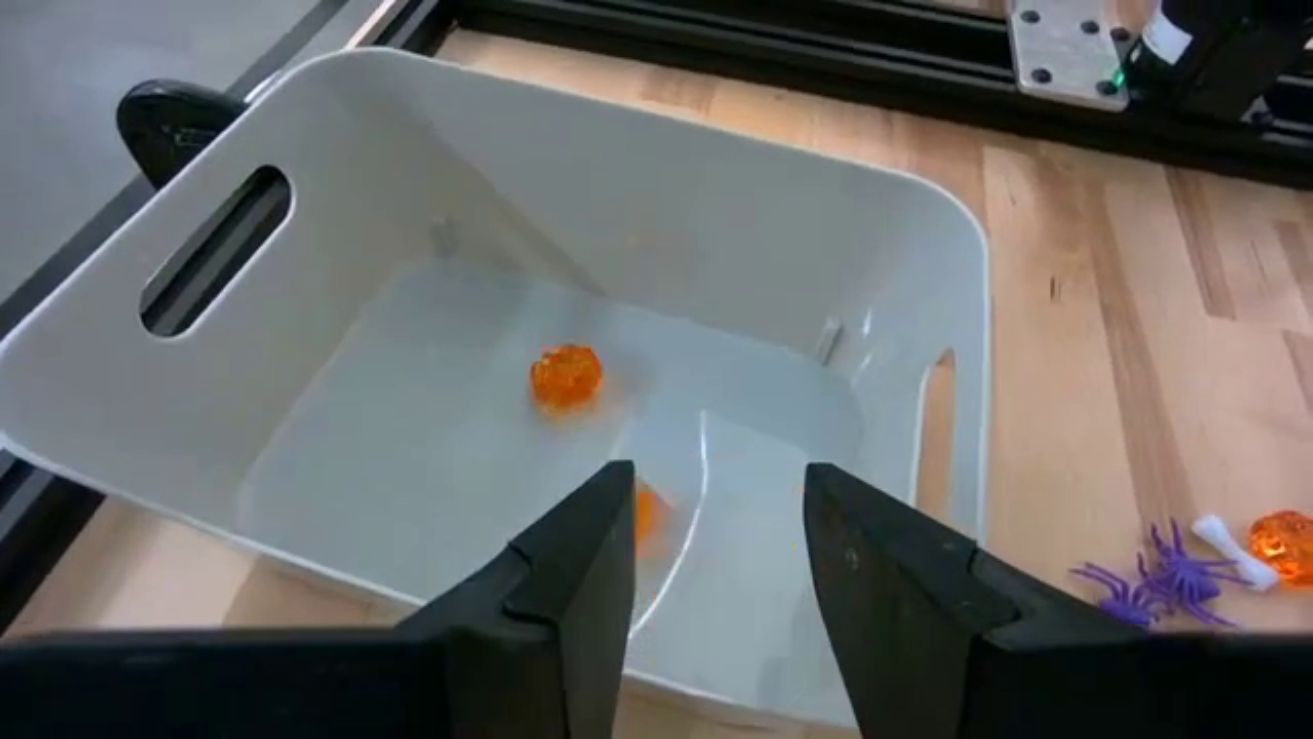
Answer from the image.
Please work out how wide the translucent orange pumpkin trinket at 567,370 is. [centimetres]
About 2.3 centimetres across.

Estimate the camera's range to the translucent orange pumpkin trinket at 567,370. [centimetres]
Estimated at 21.8 centimetres.

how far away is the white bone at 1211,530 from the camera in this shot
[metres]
About 0.211 metres.

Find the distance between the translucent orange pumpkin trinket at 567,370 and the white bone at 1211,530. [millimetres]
Around 214 millimetres.

